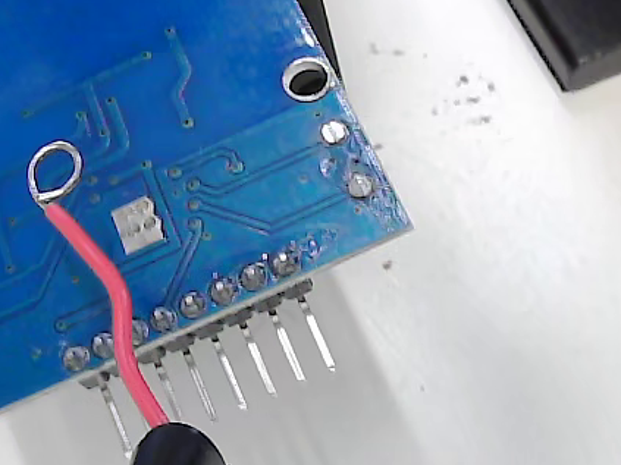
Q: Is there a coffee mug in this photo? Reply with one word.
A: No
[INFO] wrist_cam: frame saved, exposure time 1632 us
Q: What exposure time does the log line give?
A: The exposure time is 1632 us.
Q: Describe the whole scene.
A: A blue circuit board with a row of metal header pins sits over a white surface. A red wire with a metal loop at its end reaches over the board from a black rounded piece at the bottom. Part of a black object shows in the top right corner.
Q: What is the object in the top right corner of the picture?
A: Part of a black, block-like object
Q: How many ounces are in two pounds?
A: 32 ounces
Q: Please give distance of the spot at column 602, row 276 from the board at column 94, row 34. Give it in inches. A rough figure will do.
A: about 5 inches
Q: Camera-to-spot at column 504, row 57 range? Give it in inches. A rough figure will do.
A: about 9 inches
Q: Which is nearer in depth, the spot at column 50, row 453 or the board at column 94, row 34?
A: the board at column 94, row 34
